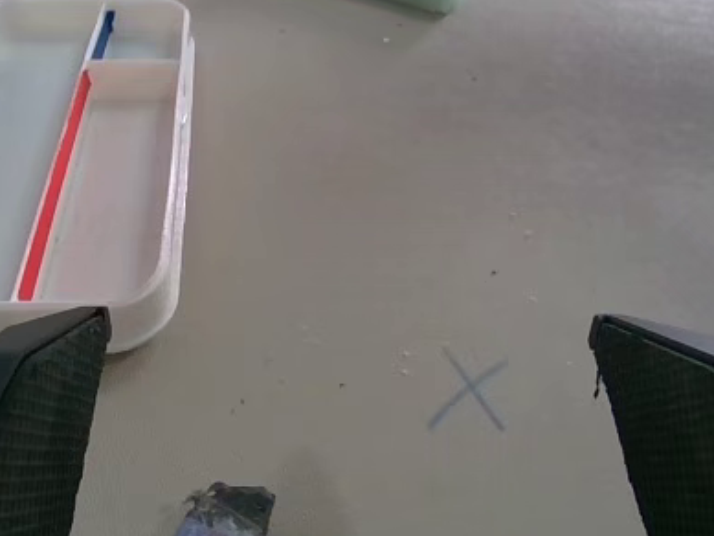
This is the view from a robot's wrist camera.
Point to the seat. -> Not found
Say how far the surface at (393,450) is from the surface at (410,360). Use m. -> 0.031 m
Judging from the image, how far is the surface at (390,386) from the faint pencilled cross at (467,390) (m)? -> 0.021 m
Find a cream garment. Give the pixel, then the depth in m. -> Not found
